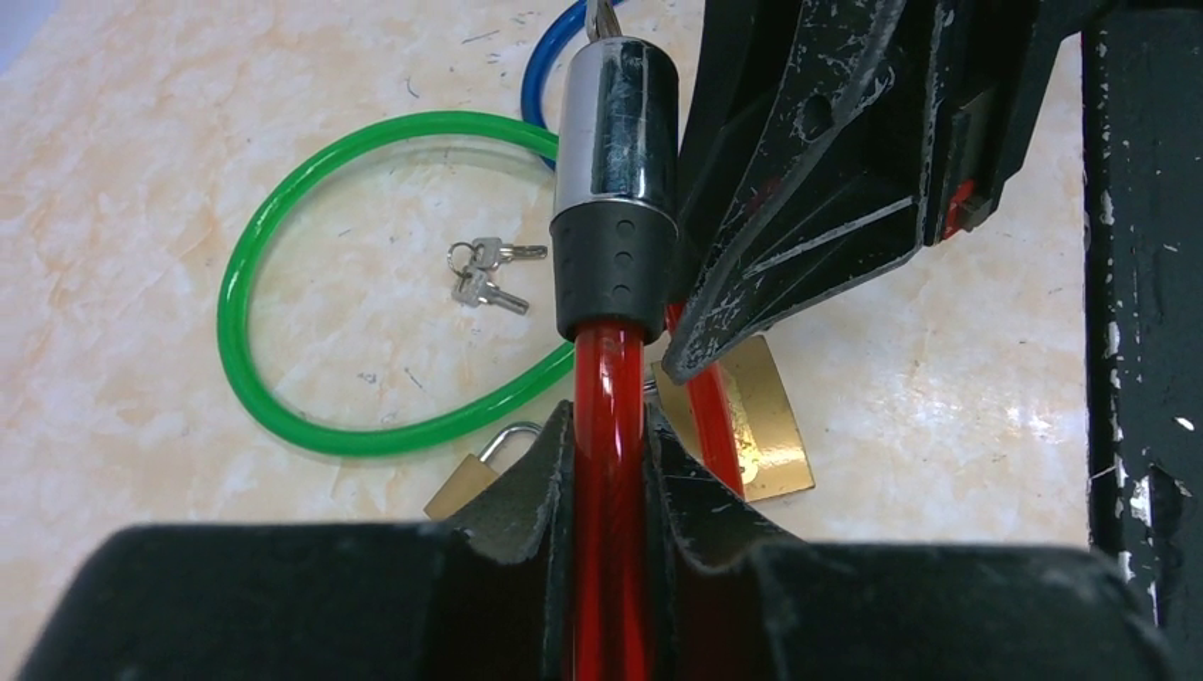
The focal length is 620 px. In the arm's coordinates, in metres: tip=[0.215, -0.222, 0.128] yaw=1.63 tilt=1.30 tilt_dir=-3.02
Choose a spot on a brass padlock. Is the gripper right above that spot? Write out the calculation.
Brass padlock: pixel (758, 412)
Going straight down, the gripper lands at: (611, 420)
Offset right in the image ≈ 0.037 m
Offset up in the image ≈ 0.032 m
Image right, in the arm's axes = (cos(yaw), sin(yaw)) = (cos(1.63), sin(1.63)) = (-0.059, 0.998)
Image up, in the arm's axes = (-sin(yaw), cos(yaw)) = (-0.998, -0.059)
Move = offset right · image right + offset up · image up = 0.037 · (-0.059, 0.998) + 0.032 · (-0.998, -0.059) = (-0.034, 0.035) m
New position = tip + move = (0.215, -0.222) + (-0.034, 0.035) = (0.181, -0.187) m
Length of the move = √((-0.034)² + 0.035²) = 0.049 m
Lined up (within 0.02 m)? 0.049 ≥ 0.02, so no
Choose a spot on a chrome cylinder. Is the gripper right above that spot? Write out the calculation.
Chrome cylinder: pixel (613, 128)
Going straight down, the gripper lands at: (611, 420)
Offset right in the image ≈ 0.012 m
Offset up in the image ≈ 0.041 m
Image right, in the arm's axes = (cos(yaw), sin(yaw)) = (cos(1.63), sin(1.63)) = (-0.059, 0.998)
Image up, in the arm's axes = (-sin(yaw), cos(yaw)) = (-0.998, -0.059)
Move = offset right · image right + offset up · image up = 0.012 · (-0.059, 0.998) + 0.041 · (-0.998, -0.059) = (-0.042, 0.010) m
New position = tip + move = (0.215, -0.222) + (-0.042, 0.010) = (0.173, -0.212) m
Length of the move = √((-0.042)² + 0.010²) = 0.043 m
Lined up (within 0.02 m)? 0.043 ≥ 0.02, so no
